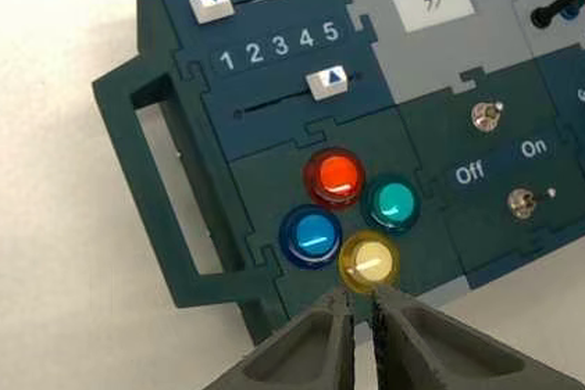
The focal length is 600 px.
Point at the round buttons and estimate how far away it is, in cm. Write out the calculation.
Location: (338, 176)
Endpoints: (305, 179), (364, 179)
Span in pixels = 364 - 305 = 59 px
True span ≈ 3.1 cm
Distance = focal length × true span / span in pixels = 600 × 3.1 / 59 = 31.5 cm
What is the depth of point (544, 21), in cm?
36.9
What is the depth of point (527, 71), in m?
0.363
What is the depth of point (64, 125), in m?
0.356
